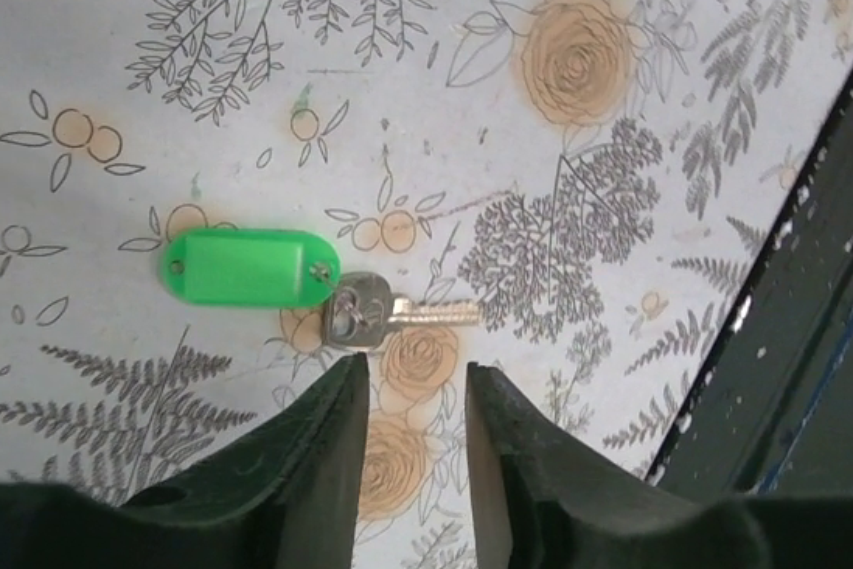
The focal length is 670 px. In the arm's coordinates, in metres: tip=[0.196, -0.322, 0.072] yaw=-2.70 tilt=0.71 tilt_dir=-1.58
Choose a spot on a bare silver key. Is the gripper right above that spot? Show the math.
Bare silver key: at (369, 310)
Spot straight below the gripper: (347, 311)
Error right in the picture ~ 0.007 m
Error up in the picture ~ 0.000 m
Picture right, in the arm's axes = (cos(yaw), sin(yaw)) = (cos(-2.70), sin(-2.70)) = (-0.904, -0.427)
Picture up, in the arm's axes = (-sin(yaw), cos(yaw)) = (0.427, -0.904)
Move = error right * picture right + error up * picture up = 0.007 * (-0.904, -0.427) + 0.000 * (0.427, -0.904) = (-0.006, -0.003) m
Goal = tip + move = (0.196, -0.322) + (-0.006, -0.003) = (0.190, -0.325) m
Length of the move = sqrt((-0.006)**2 + (-0.003)**2) = 0.007 m
Lined up (within 0.02 m)? 0.007 < 0.02, so yes
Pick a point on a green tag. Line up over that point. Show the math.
Green tag: at (230, 268)
Spot straight below the gripper: (347, 311)
Error right in the picture ~ -0.033 m
Error up in the picture ~ 0.017 m
Picture right, in the arm's axes = (cos(yaw), sin(yaw)) = (cos(-2.70), sin(-2.70)) = (-0.904, -0.427)
Picture up, in the arm's axes = (-sin(yaw), cos(yaw)) = (0.427, -0.904)
Move = error right * picture right + error up * picture up = -0.033 * (-0.904, -0.427) + 0.017 * (0.427, -0.904) = (0.037, -0.001) m
Goal = tip + move = (0.196, -0.322) + (0.037, -0.001) = (0.233, -0.323) m
Length of the move = sqrt(0.037**2 + (-0.001)**2) = 0.037 m
Lined up already (within 0.02 m)? 0.037 >= 0.02, so no
